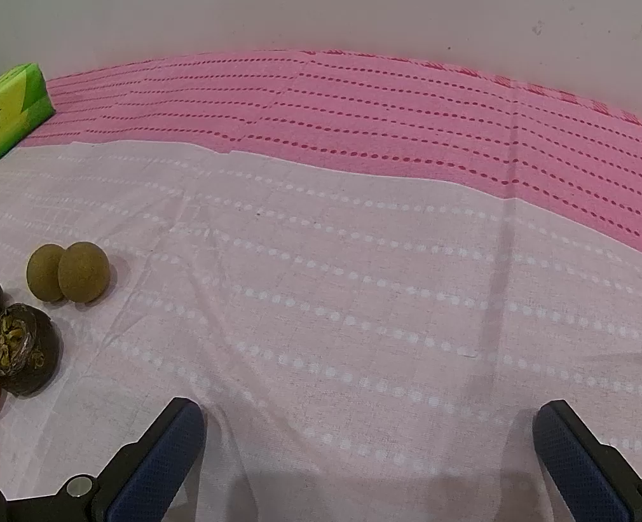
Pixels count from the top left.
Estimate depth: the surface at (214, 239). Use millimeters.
164 millimeters
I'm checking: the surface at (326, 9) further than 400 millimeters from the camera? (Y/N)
N
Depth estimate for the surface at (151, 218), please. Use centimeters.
18 centimeters
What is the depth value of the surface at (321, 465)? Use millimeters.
100 millimeters
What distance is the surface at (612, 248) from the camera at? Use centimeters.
14 centimeters
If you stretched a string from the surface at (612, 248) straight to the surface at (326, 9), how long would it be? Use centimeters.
26 centimeters
